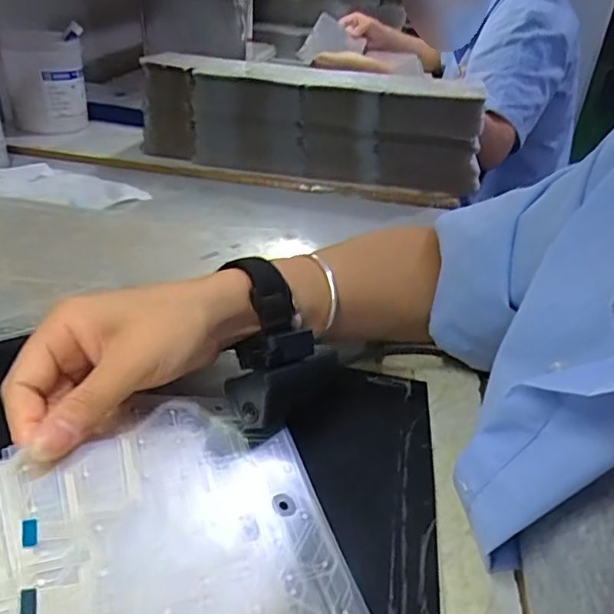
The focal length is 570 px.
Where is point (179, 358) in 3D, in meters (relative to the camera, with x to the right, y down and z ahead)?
(-0.064, 0.026, 0.284)

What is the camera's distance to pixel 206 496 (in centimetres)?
27.6

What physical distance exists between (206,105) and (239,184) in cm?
11.0

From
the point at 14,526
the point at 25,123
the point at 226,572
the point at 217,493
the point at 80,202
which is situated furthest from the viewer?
the point at 25,123

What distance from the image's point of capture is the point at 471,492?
10.94 inches

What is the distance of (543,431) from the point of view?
0.25 metres

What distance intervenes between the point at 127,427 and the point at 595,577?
22.0 centimetres

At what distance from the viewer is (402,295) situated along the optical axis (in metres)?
0.39

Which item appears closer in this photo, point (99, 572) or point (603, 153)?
point (99, 572)

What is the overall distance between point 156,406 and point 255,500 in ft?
0.23

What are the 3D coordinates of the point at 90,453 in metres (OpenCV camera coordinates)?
(-0.100, 0.068, 0.262)

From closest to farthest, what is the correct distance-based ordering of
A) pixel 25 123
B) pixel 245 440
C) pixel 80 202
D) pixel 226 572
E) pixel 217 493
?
pixel 226 572, pixel 217 493, pixel 245 440, pixel 80 202, pixel 25 123

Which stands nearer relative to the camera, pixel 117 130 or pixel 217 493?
pixel 217 493

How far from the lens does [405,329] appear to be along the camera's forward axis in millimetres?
408

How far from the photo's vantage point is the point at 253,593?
0.25 meters

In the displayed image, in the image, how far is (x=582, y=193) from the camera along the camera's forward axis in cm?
27.7

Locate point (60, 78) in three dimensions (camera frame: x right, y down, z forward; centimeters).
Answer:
(-33.7, -31.1, 77.3)

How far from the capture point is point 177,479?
0.902 feet

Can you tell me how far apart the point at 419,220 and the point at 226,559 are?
475 millimetres

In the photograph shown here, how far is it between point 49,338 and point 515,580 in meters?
0.25

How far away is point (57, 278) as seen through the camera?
476 millimetres

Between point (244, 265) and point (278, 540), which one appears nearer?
point (278, 540)
